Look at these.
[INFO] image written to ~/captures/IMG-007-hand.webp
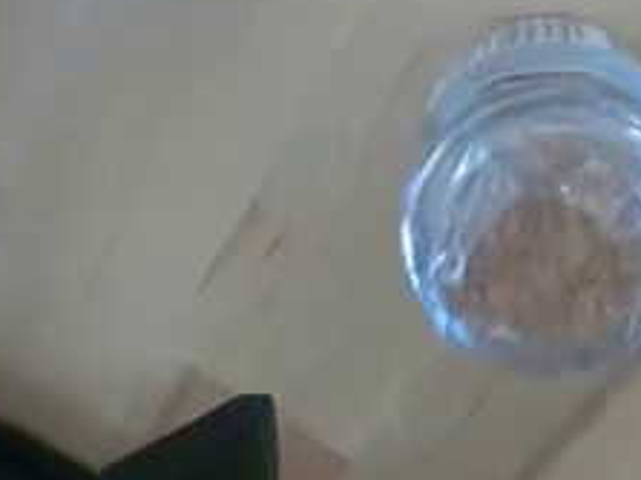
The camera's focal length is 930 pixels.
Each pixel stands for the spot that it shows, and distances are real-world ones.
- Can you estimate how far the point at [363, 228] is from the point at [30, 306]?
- 7 centimetres
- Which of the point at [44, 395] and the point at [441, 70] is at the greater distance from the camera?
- The point at [44, 395]
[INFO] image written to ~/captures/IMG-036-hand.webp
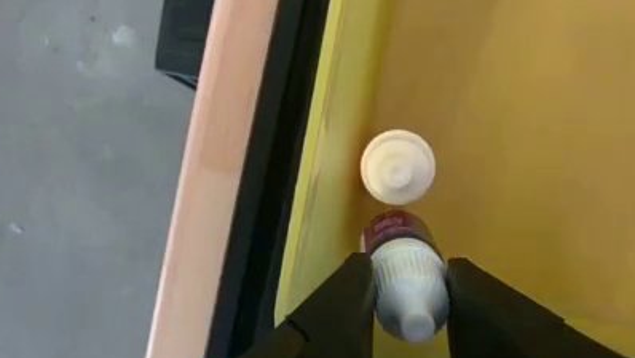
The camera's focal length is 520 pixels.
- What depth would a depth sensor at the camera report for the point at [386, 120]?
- 15 centimetres
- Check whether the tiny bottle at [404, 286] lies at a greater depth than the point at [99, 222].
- No
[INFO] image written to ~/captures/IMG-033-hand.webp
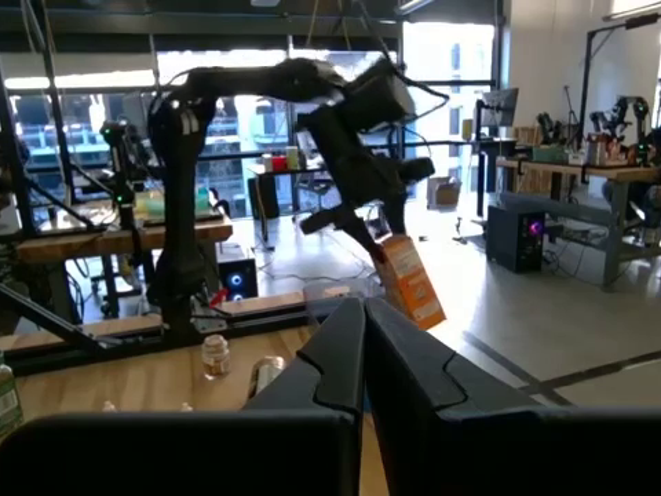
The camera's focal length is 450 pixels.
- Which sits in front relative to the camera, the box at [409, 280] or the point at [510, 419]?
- The point at [510, 419]
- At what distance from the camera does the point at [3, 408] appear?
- 58 centimetres
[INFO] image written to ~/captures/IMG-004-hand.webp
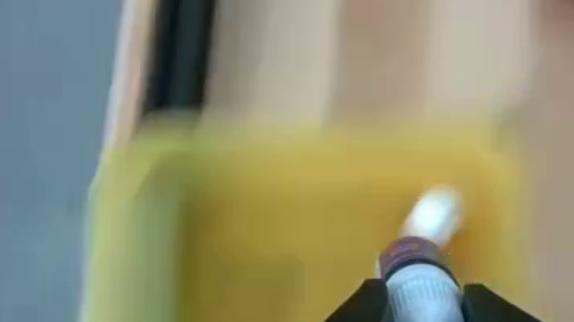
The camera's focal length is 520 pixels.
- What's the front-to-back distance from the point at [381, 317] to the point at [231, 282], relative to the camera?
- 14 centimetres
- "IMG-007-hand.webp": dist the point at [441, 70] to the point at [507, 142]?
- 5 centimetres
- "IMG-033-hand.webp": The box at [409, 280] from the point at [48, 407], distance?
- 54 centimetres
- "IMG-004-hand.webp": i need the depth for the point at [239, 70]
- 25 centimetres
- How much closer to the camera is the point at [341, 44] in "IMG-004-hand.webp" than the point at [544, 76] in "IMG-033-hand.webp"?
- 352 centimetres
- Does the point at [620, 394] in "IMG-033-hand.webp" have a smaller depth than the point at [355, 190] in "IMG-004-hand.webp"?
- No
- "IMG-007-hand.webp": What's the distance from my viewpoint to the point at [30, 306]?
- 20 centimetres
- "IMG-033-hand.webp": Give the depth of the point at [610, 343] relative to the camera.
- 240 centimetres
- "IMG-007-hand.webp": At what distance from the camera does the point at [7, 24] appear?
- 17 centimetres
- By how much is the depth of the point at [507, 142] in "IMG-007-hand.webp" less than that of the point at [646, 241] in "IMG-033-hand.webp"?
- 329 centimetres
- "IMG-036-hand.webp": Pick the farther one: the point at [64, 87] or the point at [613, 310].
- The point at [64, 87]
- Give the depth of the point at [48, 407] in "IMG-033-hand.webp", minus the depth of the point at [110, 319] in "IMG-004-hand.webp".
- 47 centimetres
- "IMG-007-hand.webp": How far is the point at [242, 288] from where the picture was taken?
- 18 centimetres
